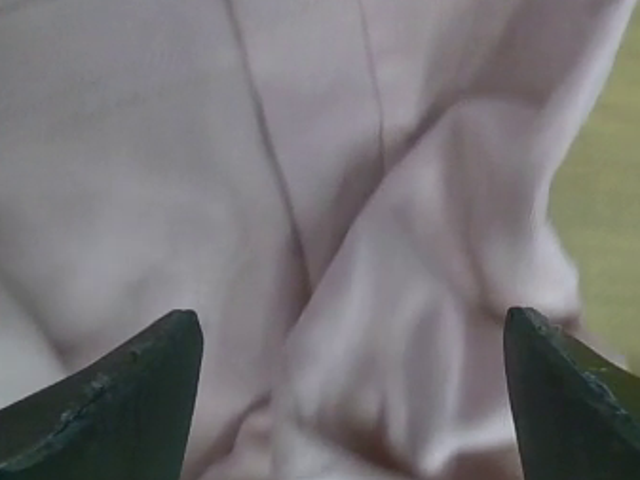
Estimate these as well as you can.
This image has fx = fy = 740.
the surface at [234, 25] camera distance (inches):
6.7
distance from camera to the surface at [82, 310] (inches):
7.1
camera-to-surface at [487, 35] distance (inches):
7.3
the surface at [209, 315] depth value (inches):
7.4
